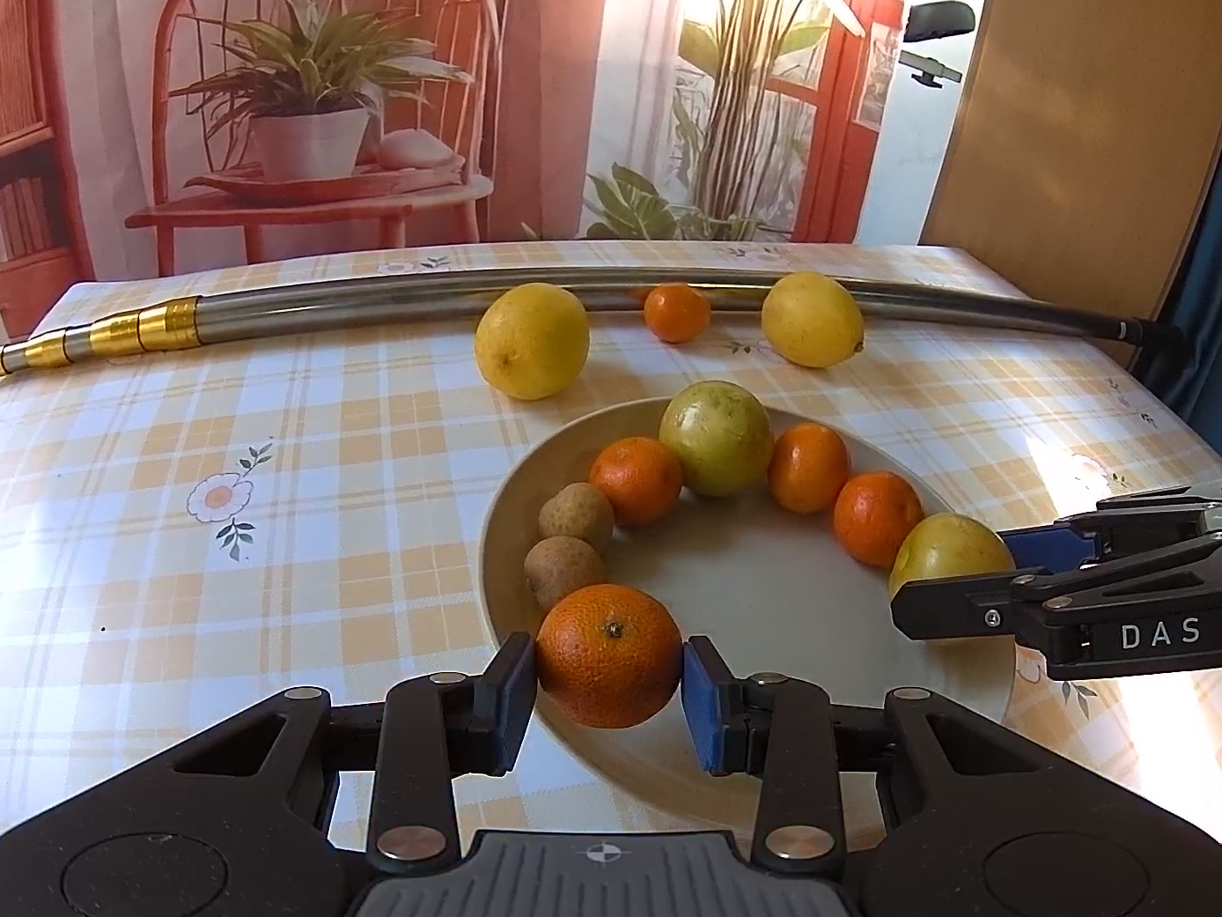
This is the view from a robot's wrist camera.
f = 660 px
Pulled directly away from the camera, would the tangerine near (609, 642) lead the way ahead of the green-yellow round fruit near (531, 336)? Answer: no
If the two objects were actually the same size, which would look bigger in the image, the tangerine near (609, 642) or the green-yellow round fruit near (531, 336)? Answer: the tangerine
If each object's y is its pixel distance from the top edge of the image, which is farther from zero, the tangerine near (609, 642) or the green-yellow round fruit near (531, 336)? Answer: the tangerine
